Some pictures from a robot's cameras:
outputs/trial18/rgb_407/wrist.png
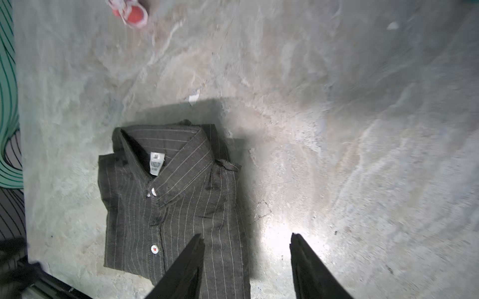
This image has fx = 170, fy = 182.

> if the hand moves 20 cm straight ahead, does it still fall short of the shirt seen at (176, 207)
No.
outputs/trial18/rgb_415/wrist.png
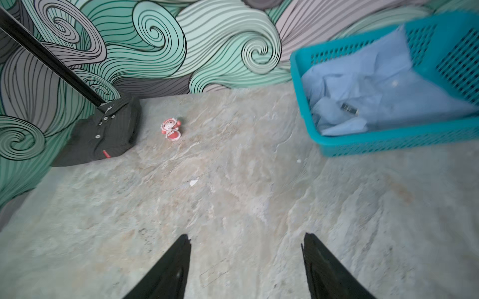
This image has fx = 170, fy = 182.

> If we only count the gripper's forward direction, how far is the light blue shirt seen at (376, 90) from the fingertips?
31.7 cm.
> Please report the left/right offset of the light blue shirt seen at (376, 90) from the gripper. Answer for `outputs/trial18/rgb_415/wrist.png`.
Right by 29.1 cm.
